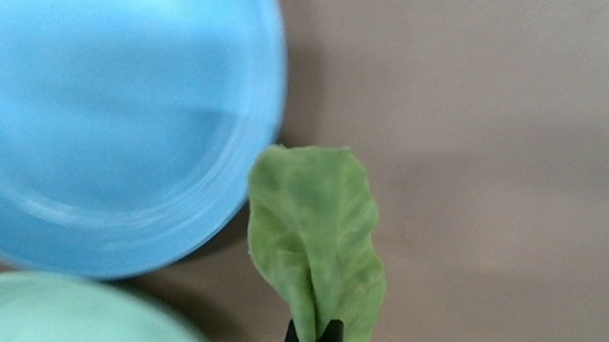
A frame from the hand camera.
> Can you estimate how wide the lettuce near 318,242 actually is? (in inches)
About 1.5 inches.
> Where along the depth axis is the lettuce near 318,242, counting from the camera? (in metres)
Roughly 0.141 metres from the viewpoint.
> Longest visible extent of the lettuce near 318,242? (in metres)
I'd say 0.058 metres.
